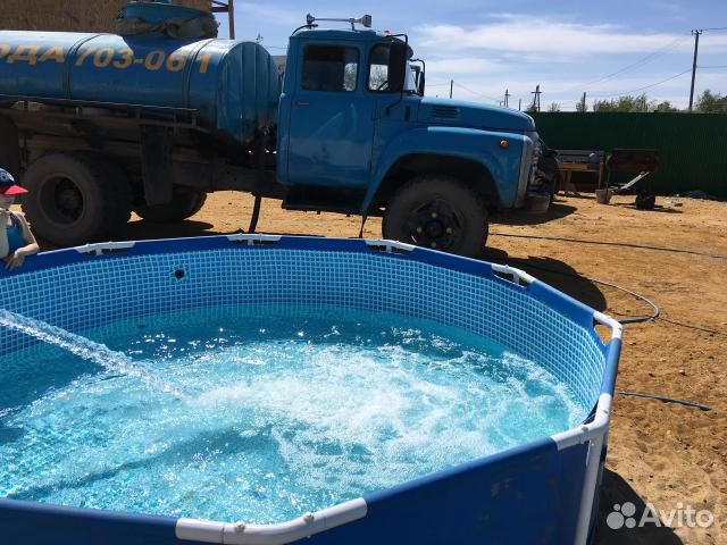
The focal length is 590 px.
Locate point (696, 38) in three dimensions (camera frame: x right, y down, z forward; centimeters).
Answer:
(2637, -1855, 4634)

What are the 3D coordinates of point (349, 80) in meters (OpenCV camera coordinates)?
(-0.16, -2.19, 6.65)

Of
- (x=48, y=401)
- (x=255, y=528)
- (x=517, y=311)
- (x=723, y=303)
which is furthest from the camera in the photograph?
(x=723, y=303)

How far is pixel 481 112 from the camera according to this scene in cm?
649

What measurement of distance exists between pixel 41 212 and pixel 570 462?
7.27 metres

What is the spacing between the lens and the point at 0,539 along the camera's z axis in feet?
4.95

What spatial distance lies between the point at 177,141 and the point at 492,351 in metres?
4.68

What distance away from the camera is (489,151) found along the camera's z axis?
6.27 meters

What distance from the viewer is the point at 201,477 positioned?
10.3 feet

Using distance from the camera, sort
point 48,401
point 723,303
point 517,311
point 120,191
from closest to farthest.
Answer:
point 48,401 → point 517,311 → point 723,303 → point 120,191

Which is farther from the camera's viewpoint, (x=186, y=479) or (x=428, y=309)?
(x=428, y=309)

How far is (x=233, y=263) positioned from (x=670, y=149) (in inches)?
625

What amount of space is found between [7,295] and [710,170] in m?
18.3

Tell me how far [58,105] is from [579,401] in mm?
6561

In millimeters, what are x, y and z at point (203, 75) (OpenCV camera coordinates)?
(-1800, -2223, 6609)

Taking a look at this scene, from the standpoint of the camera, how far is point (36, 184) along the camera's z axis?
23.8ft

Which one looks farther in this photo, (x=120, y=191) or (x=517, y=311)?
(x=120, y=191)

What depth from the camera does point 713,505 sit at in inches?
113

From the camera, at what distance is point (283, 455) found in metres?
3.36

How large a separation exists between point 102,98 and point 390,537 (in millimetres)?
6728

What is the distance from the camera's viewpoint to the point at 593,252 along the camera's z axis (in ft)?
27.6

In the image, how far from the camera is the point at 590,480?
204 centimetres

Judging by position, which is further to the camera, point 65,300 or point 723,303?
point 723,303
